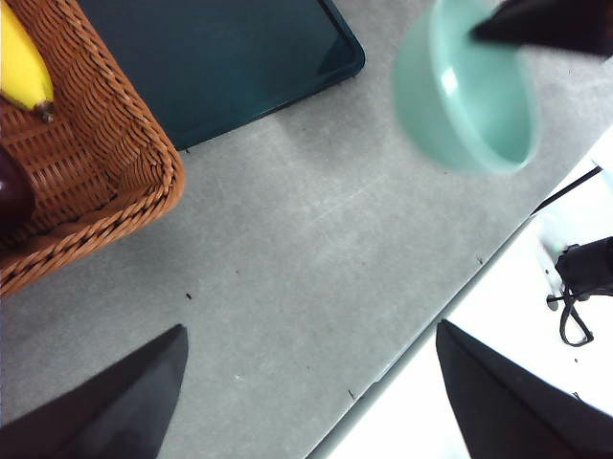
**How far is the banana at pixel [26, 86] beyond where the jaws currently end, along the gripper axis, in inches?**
Estimated 7.4 in.

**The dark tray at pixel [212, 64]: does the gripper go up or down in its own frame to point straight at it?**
Move the gripper up.

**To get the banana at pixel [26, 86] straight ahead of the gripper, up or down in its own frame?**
Shift up.

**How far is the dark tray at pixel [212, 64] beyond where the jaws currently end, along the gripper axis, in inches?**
Estimated 12.6 in.

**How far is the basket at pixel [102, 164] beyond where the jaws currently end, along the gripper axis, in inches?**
Estimated 8.3 in.

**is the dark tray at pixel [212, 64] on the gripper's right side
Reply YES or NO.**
NO.

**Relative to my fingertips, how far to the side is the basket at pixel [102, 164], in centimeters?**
That's 15.5 cm to the left.

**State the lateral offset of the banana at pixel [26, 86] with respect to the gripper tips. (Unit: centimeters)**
Close to 18.4 cm to the left.

